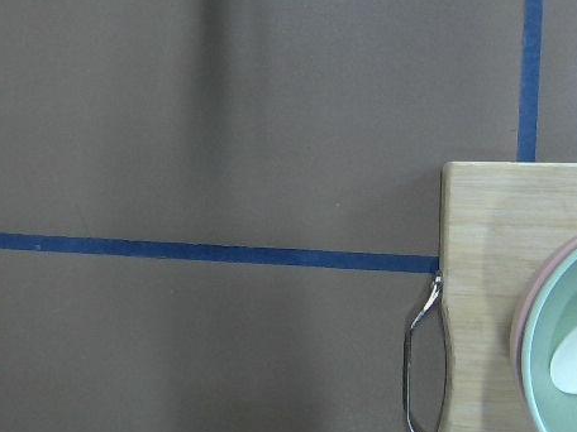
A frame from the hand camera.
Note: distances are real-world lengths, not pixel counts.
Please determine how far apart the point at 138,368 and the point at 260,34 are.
approximately 0.216 metres
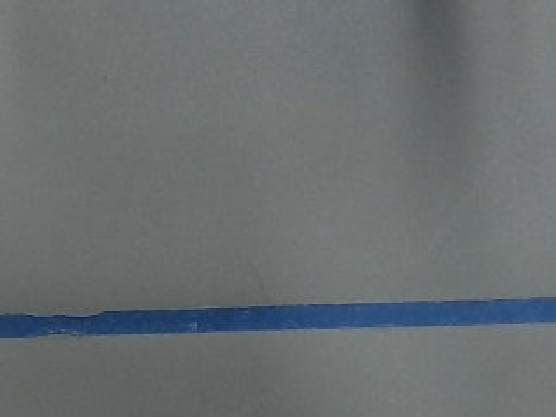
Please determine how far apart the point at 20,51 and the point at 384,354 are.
approximately 0.195 metres
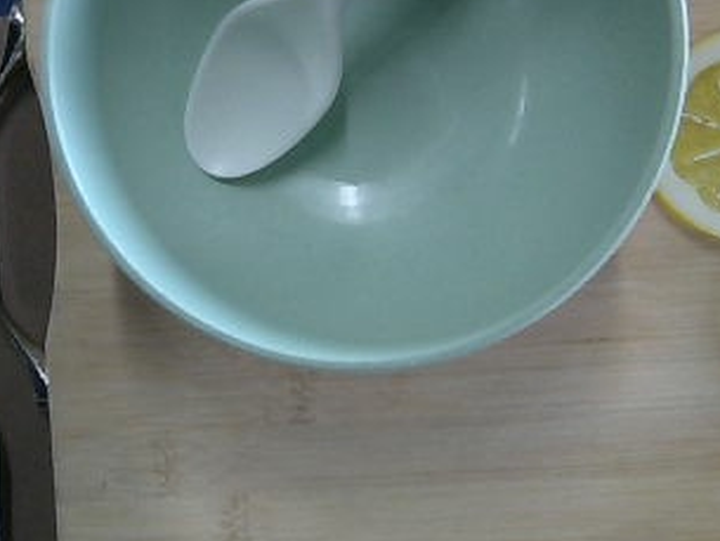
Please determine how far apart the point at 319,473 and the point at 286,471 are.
approximately 0.009 metres
